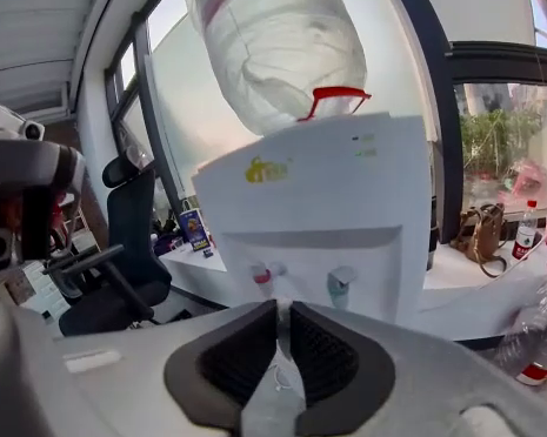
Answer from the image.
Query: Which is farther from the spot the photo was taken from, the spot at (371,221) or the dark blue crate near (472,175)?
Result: Can't see any dark blue crate
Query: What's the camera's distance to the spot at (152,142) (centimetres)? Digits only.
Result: 116.7
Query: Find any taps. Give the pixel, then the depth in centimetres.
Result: (342,277), 18.6 centimeters
